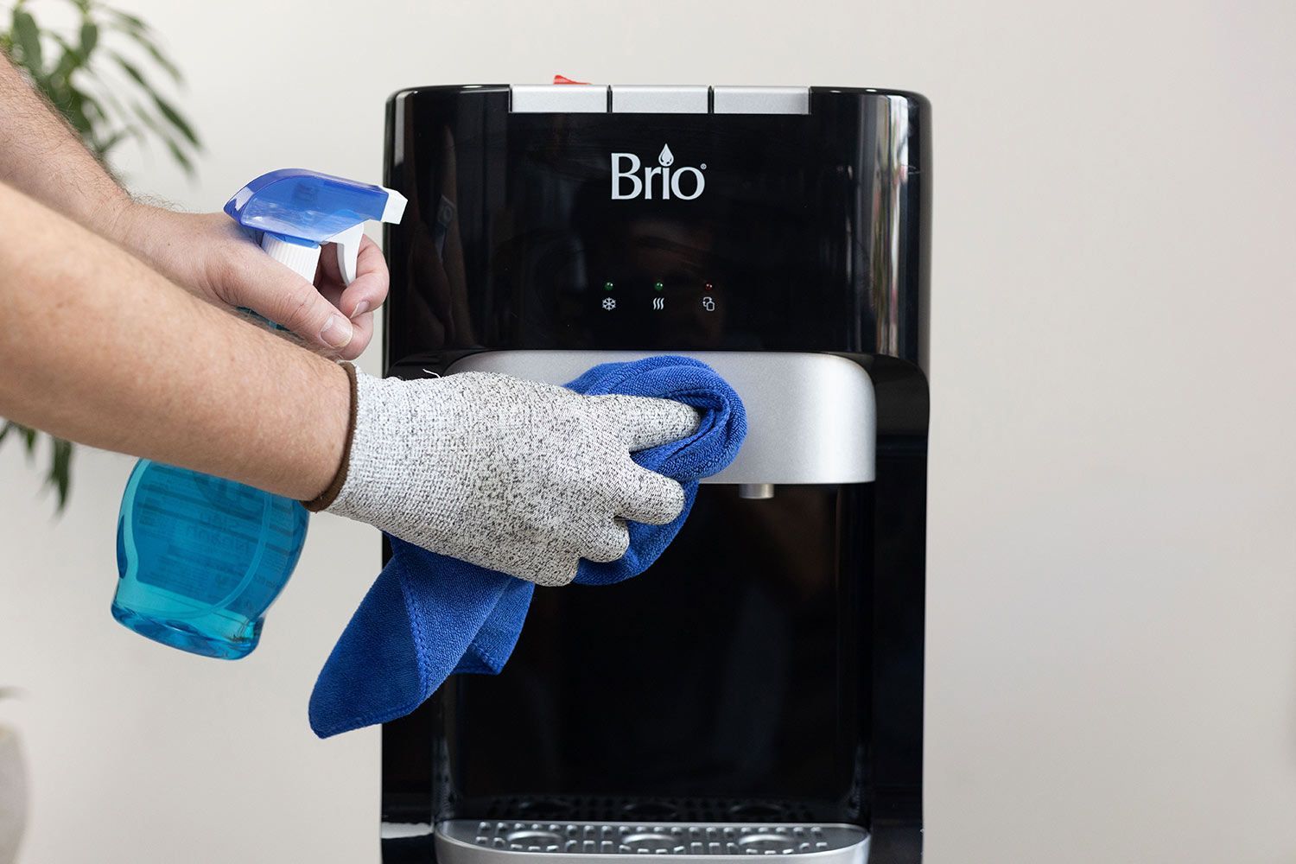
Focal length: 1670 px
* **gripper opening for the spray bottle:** 3.8 inches
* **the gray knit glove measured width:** 3.7 inches
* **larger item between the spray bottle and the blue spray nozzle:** the spray bottle
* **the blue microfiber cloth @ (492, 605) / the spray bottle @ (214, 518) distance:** 6.5 inches
